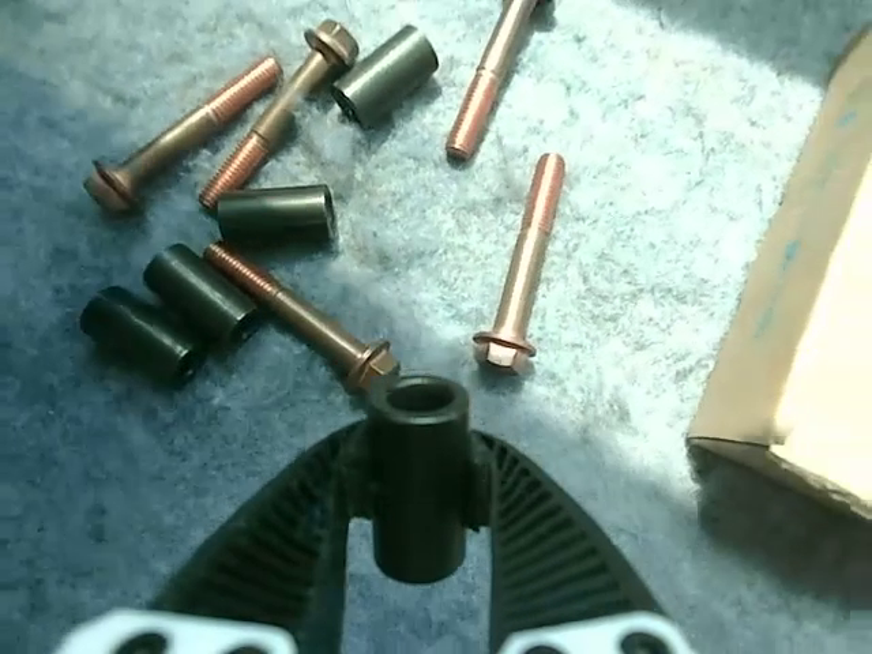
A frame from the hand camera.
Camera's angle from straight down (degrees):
9
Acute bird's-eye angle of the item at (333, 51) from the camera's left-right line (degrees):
47
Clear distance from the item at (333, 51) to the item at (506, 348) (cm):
7
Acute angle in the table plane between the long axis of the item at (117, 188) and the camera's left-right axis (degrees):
48
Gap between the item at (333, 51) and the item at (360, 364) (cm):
1
